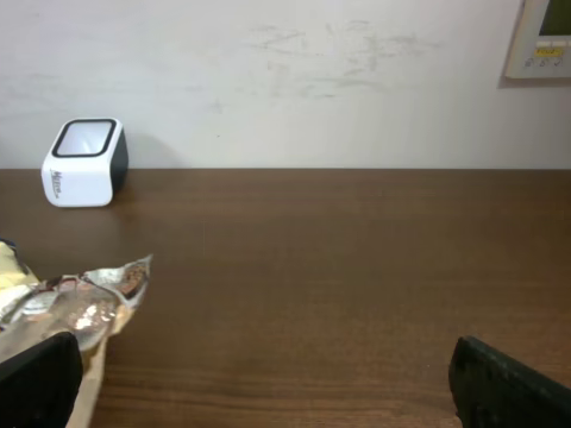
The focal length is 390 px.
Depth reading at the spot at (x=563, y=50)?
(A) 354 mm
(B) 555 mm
(B) 555 mm
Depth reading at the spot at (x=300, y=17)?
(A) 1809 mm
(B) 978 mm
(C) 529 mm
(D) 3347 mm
(C) 529 mm
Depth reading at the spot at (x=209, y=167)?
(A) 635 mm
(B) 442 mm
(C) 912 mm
(A) 635 mm
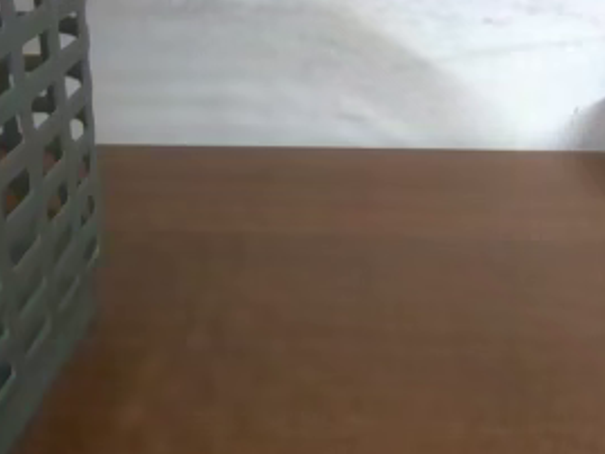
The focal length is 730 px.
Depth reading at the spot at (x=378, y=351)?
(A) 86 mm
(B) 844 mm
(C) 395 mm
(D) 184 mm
(C) 395 mm
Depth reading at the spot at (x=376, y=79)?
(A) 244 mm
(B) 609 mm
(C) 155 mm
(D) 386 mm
(B) 609 mm
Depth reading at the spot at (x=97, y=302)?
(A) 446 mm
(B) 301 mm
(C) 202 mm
(A) 446 mm
